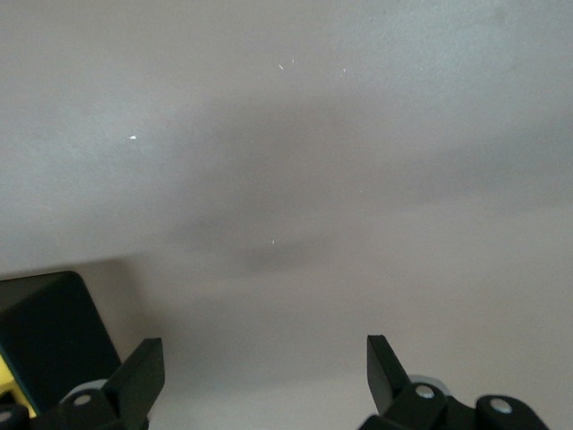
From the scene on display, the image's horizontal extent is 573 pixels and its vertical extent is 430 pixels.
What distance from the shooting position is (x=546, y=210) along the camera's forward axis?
26.6 cm

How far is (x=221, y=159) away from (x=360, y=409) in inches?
11.74

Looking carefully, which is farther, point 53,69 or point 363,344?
point 363,344

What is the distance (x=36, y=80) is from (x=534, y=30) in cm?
37.4

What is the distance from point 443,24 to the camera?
0.231 meters

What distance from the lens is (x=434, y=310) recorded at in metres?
0.312

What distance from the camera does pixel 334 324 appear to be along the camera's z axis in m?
0.333

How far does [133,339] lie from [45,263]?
0.121m

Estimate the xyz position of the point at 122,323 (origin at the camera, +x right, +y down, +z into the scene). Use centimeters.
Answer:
(-18.0, 11.6, 37.1)

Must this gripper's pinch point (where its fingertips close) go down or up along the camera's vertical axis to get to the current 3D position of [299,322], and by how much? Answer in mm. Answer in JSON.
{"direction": "down", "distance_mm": 43}

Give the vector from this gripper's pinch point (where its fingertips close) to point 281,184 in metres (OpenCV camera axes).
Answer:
(0.005, -0.087, 0.124)

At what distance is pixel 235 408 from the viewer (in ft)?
1.294

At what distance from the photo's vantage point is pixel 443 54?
0.237 meters

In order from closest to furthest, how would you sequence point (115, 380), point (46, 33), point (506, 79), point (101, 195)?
point (115, 380) → point (506, 79) → point (46, 33) → point (101, 195)

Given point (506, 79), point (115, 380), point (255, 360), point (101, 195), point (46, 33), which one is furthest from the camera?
point (255, 360)

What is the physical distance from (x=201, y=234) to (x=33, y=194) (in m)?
0.167

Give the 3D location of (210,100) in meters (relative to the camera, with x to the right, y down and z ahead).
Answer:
(-0.061, -0.091, 0.271)

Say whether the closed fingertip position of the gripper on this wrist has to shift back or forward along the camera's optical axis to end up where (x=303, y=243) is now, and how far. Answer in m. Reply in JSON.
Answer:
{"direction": "forward", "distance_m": 0.141}

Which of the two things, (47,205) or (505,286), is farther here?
(47,205)

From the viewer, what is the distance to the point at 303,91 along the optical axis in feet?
0.850

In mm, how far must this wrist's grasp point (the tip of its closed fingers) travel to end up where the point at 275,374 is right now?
231

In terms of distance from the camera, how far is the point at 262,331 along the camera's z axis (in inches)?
13.70

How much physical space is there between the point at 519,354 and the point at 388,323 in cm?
12.3

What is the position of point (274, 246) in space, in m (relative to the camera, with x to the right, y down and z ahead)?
(-0.013, 0.027, 0.311)

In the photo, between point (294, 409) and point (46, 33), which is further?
point (294, 409)

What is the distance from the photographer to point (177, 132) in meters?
0.284

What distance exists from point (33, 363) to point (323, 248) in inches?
10.37
